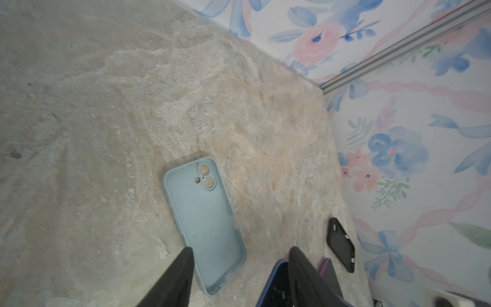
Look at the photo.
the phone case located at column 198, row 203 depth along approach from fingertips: 11 centimetres
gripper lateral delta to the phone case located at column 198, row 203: 5 centimetres left
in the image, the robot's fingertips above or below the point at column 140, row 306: above
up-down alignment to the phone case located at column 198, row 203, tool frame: 6 centimetres down
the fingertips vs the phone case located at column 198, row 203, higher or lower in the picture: lower
